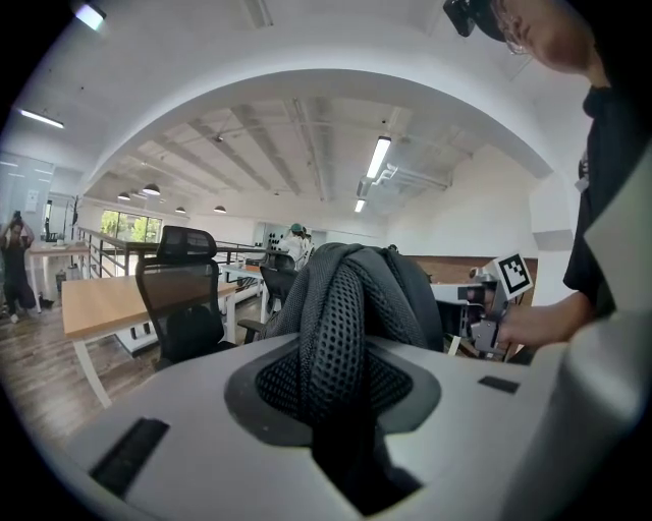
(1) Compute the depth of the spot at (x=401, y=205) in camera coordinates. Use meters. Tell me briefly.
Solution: 4.9 m from the camera.
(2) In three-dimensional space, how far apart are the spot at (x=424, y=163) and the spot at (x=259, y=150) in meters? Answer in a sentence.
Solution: That's roughly 4.2 m.
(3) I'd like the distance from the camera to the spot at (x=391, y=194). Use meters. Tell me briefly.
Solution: 4.4 m or so.
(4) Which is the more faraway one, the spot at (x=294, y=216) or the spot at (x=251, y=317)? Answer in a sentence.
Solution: I'd go with the spot at (x=294, y=216).
